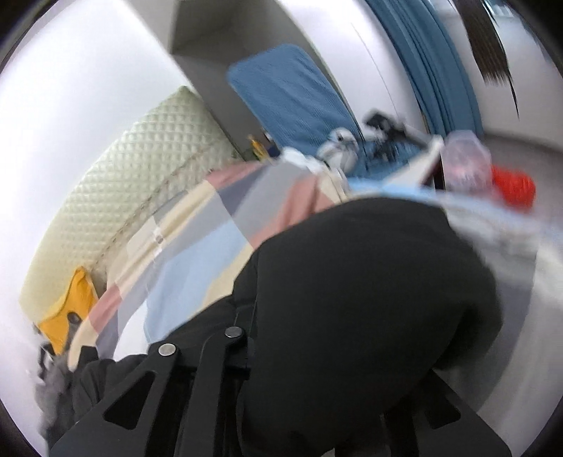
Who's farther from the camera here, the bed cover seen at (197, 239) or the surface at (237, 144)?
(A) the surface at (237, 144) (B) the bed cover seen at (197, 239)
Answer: (A) the surface at (237, 144)
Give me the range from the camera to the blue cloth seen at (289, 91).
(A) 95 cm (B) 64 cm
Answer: (B) 64 cm
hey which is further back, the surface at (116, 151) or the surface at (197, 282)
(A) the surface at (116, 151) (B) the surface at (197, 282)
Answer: (A) the surface at (116, 151)
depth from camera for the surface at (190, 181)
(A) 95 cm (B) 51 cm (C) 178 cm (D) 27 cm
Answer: (A) 95 cm
